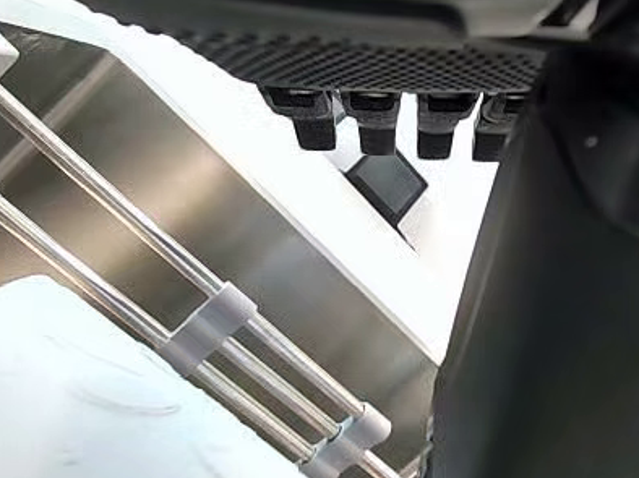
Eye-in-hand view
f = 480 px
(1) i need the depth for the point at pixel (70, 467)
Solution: 0.106 meters
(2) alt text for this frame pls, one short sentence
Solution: Wrist camera view of metal rods with grey clips beside a shiny metal panel, with black gripper parts in the foreground.
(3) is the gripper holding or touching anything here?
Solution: Nothing that can be seen
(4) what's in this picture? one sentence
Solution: Black gripper parts cover the top and right of the view, with parallel metal rods joined by grey clips running diagonally along a brushed metal surface, and bright white areas around them.
